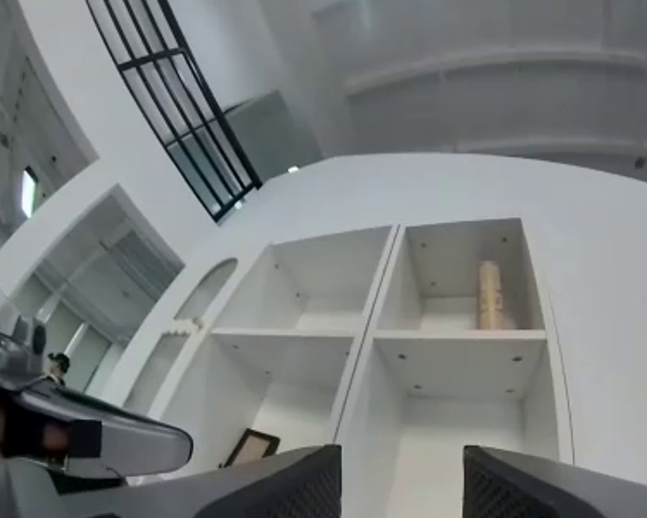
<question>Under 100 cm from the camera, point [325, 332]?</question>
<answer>yes</answer>
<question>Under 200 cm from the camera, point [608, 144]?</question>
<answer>no</answer>
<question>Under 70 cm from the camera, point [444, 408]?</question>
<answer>yes</answer>
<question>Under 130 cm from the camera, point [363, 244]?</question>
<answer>yes</answer>
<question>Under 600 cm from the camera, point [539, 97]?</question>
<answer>yes</answer>
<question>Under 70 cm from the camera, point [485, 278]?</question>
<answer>yes</answer>
